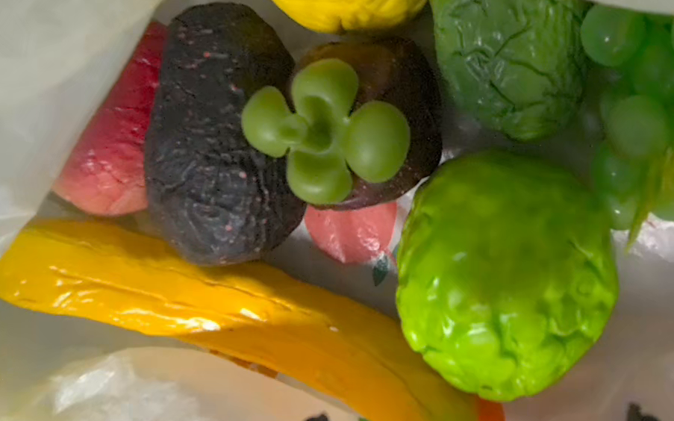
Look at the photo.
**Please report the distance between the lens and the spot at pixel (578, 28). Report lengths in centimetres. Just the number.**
12.8

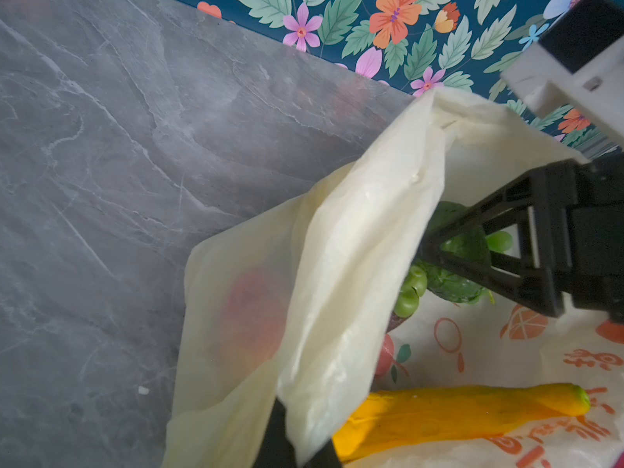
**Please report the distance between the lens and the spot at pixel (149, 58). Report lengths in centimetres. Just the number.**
25.6

